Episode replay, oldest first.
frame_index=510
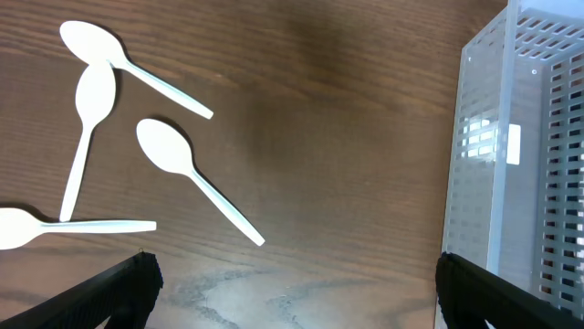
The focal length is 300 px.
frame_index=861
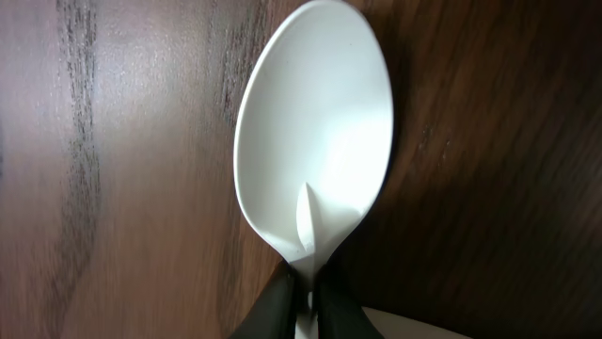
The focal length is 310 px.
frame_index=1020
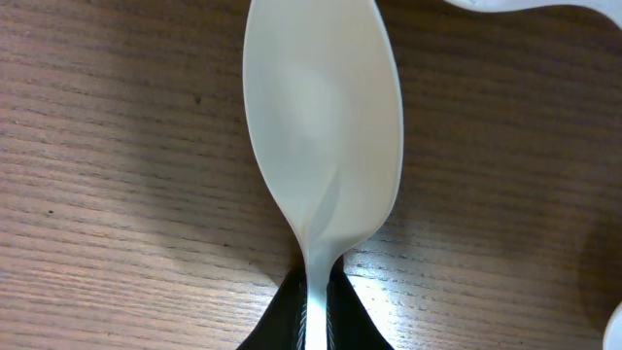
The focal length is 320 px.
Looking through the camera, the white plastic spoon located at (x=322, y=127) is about three inches away.
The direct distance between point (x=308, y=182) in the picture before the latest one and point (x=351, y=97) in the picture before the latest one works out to one inch.
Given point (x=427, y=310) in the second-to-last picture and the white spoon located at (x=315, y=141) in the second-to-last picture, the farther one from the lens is point (x=427, y=310) in the second-to-last picture.
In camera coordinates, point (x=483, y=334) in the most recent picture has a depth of four inches.
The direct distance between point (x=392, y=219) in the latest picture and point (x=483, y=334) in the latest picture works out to two inches.
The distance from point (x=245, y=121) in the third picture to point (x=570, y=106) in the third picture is three inches.
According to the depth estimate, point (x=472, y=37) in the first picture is fourteen inches from the camera.
